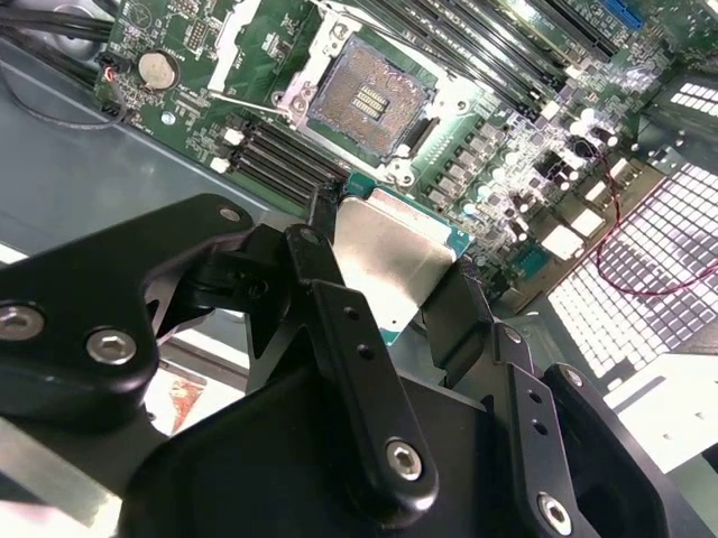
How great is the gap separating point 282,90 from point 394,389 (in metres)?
0.23

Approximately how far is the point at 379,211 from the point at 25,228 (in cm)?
14.9

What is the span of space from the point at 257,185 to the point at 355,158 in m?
0.07

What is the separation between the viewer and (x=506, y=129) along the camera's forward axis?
0.28m

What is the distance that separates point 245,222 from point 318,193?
3.9 cm

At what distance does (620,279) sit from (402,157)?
14.7cm

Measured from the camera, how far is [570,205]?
289 mm

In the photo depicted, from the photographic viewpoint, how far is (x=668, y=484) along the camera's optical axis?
9.0 cm

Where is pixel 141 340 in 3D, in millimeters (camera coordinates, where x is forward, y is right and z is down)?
(66, -32, 11)

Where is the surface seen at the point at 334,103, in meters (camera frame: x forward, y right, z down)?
(0.264, -0.013, -0.097)

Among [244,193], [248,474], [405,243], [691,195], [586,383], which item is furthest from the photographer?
[244,193]

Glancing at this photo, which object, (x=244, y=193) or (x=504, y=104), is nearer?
(x=504, y=104)

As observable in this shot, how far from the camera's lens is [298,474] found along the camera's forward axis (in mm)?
64

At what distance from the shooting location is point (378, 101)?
0.26m

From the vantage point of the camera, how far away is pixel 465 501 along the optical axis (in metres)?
0.07

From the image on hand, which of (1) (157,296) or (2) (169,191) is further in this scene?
(2) (169,191)

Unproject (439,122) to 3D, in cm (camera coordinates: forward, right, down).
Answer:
(26.9, 5.0, -8.7)

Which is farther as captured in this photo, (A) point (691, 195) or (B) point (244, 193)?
(B) point (244, 193)

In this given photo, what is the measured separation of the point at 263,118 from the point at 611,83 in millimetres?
210

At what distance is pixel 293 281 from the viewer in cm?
9.9

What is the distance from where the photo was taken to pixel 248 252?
107mm

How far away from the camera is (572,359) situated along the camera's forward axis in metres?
0.25

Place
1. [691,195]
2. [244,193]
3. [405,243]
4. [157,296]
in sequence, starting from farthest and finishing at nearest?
[244,193]
[691,195]
[405,243]
[157,296]
